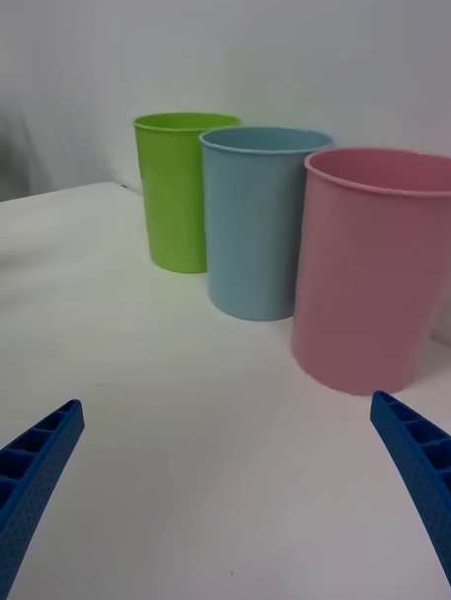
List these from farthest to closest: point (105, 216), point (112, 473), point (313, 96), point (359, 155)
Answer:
point (105, 216) → point (313, 96) → point (359, 155) → point (112, 473)

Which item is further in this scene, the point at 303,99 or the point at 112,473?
the point at 303,99

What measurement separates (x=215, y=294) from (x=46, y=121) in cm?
107.7

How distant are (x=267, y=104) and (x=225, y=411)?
44.1 cm

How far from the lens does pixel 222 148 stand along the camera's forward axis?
418 millimetres

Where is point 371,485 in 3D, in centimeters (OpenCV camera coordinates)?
(12.4, 15.8, 32.8)

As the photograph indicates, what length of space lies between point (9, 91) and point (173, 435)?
5.166 feet

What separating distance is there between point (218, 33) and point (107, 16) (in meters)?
0.359

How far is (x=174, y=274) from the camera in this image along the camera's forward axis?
63.4 cm

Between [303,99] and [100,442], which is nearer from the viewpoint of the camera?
[100,442]

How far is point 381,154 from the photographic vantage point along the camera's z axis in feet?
1.349

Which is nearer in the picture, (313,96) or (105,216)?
(313,96)

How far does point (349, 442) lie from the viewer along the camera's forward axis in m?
0.364

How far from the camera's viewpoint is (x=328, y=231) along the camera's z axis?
13.67 inches

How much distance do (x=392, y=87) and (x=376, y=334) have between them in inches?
11.03

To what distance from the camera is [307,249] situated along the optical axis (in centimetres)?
38.8

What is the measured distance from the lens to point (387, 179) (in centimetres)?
41.7

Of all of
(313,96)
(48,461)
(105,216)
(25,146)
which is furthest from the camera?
(25,146)

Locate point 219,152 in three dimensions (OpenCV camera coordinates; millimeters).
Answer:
(-6, -162, 423)

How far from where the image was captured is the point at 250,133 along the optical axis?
1.736ft

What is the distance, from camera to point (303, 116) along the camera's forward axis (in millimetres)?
527

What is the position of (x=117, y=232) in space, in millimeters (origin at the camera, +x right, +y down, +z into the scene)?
(-216, -137, 780)

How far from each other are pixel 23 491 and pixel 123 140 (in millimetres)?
960
